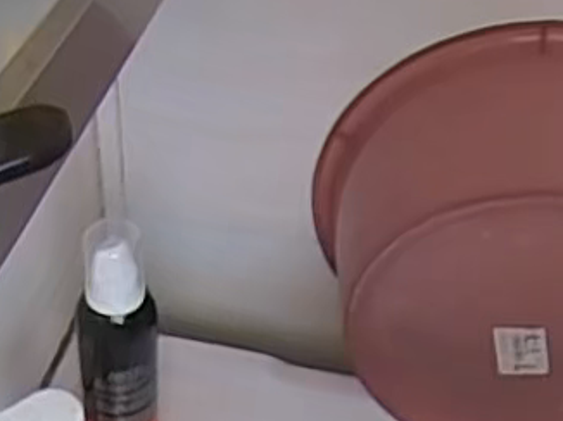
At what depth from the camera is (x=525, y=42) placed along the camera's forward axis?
0.62 meters

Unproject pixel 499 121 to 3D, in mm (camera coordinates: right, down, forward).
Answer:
(145, -59, 653)

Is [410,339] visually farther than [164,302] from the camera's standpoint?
No

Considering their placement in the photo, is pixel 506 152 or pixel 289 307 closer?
pixel 506 152

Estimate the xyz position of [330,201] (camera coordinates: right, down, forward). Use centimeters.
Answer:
(3.6, -0.7, 71.9)

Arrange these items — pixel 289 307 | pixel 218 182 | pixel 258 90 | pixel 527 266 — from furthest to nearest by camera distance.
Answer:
1. pixel 289 307
2. pixel 218 182
3. pixel 258 90
4. pixel 527 266

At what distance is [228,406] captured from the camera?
0.73 metres

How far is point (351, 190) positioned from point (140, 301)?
0.21 meters

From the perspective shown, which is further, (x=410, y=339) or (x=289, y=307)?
(x=289, y=307)

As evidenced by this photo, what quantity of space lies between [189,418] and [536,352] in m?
0.26

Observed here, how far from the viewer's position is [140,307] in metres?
0.57

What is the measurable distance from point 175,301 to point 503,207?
1.146 ft

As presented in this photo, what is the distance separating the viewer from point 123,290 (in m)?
0.55

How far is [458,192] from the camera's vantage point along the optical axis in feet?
2.28

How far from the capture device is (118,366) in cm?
59.0

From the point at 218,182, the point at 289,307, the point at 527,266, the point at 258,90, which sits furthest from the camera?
the point at 289,307

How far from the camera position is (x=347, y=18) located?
63.7 cm

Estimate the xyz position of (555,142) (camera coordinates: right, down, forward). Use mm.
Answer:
(182, -46, 659)

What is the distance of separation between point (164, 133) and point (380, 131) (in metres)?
0.15

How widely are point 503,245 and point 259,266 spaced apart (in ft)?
0.83

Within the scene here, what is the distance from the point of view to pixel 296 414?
72.5 cm

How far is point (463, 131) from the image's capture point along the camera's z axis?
25.97 inches

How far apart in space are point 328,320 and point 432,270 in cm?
23.1
